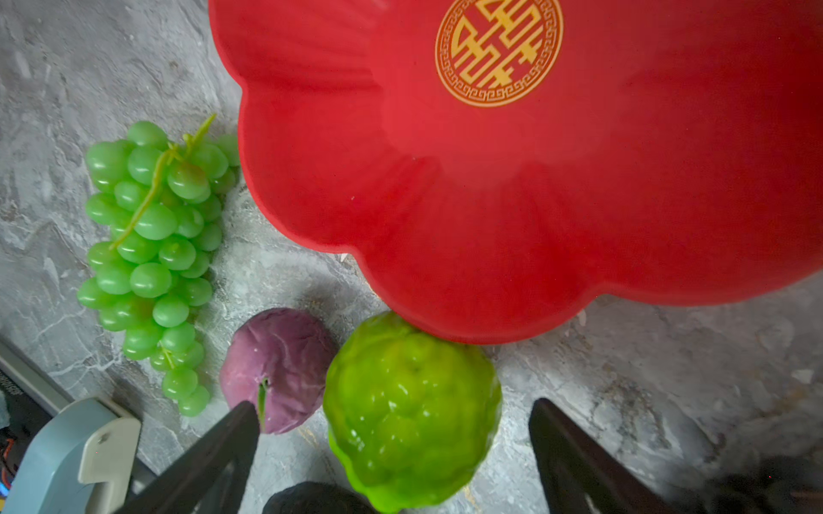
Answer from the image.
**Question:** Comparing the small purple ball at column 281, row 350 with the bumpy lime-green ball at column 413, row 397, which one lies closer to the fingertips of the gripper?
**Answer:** The bumpy lime-green ball.

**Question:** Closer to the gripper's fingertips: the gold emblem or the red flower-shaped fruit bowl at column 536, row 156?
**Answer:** The red flower-shaped fruit bowl.

